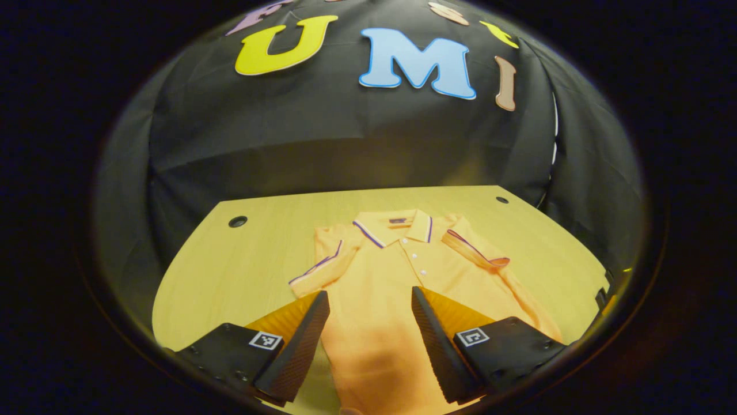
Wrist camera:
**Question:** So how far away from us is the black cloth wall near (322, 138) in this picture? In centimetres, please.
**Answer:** About 49.6 centimetres from the camera.

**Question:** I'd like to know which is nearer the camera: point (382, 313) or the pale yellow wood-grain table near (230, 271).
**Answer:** Closer: point (382, 313)

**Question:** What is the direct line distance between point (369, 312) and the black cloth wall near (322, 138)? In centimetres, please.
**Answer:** Looks like 50.8 centimetres.

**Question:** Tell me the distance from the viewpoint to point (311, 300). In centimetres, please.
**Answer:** I'd estimate 11.9 centimetres.

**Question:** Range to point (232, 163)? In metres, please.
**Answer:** That's 0.467 metres.

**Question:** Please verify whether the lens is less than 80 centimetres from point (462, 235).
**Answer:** Yes

